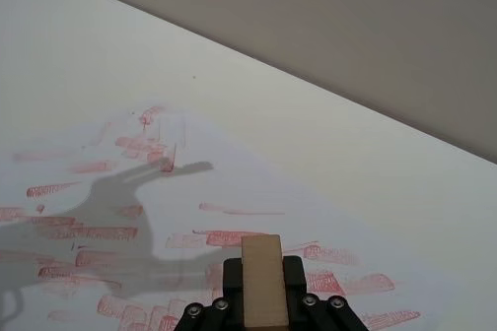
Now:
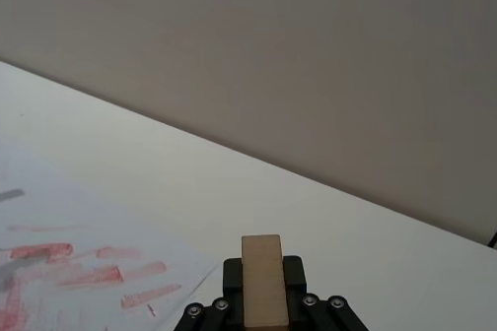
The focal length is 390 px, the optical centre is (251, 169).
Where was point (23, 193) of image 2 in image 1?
[211, 167]
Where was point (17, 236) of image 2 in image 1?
[210, 218]
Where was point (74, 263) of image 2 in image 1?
hidden
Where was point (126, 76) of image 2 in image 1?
[305, 38]
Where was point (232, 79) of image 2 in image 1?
[458, 45]
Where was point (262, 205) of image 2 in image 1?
[495, 213]
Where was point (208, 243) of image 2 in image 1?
[438, 257]
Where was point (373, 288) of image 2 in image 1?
out of view
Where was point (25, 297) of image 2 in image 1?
hidden
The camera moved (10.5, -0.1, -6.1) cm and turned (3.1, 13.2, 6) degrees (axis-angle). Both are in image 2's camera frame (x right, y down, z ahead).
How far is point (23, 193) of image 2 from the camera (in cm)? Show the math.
In image 1: (211, 167)
Lens distortion: small
Corrected for the turn = (211, 167) rotated by (-3.1, -13.2, -6) degrees = (117, 198)
Parallax in x = 117 − 23 = 94 px
Pixels from centre = 117 − 251 = -134 px
Depth = (focal length × move right − pixels from centre × move ahead) ÷ parallax = (390 × 10.5 − (-134) × (-6.1)) ÷ 94 = (4095 − 817.4) ÷ 94 = 3277.6 ÷ 94 = 34.9 cm
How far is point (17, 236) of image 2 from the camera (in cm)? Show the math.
In image 1: (210, 218)
Lens distortion: small
Corrected for the turn = (210, 218) rotated by (-3.1, -13.2, -6) degrees = (122, 252)
Parallax in x = 122 − 17 = 105 px
Pixels from centre = 122 − 251 = -129 px
Depth = (focal length × move right − pixels from centre × move ahead) ÷ parallax = (390 × 10.5 − (-129) × (-6.1)) ÷ 105 = (4095 − 786.9) ÷ 105 = 3308.1 ÷ 105 = 31.5 cm
